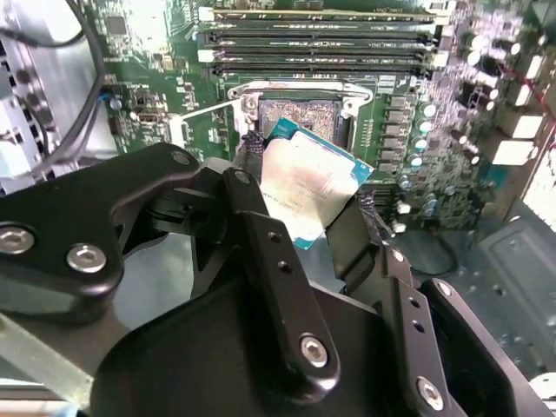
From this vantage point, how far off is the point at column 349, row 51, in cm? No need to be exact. 23 centimeters
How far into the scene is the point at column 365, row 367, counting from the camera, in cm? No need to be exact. 7 centimeters
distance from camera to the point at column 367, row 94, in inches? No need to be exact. 10 inches
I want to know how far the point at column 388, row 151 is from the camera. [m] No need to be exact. 0.26 meters
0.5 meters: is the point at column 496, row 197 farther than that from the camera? Nope
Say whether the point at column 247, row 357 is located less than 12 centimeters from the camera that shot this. Yep
